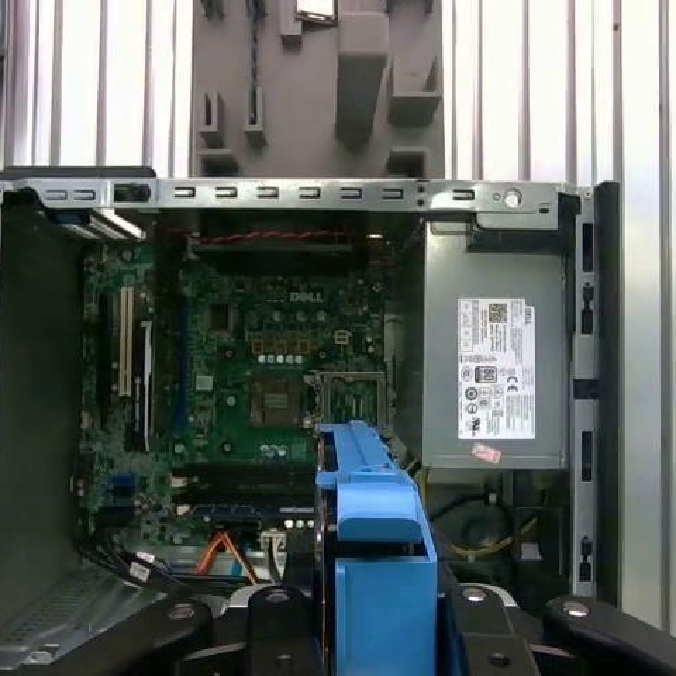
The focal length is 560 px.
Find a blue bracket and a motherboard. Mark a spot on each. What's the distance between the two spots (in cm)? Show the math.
Blue bracket: at (383, 592), depth ≈ 11.7 cm
Motherboard: at (217, 372), depth ≈ 44.8 cm
Gap across the image ≈ 10.5 cm
Depth gap = 44.8 - 11.7 = 33.1 cm
Distance = √(gap across the image² + depth gap²) = √(10.5² + 33.1²) = 34.7 cm
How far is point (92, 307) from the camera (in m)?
0.449
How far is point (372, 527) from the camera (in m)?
0.121
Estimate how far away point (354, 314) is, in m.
0.448
